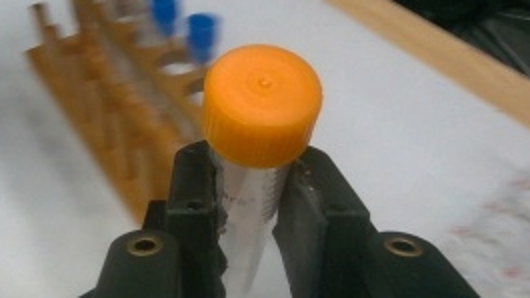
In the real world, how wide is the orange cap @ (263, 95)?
1.7 centimetres
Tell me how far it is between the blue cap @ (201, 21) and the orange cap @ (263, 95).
15.1 centimetres
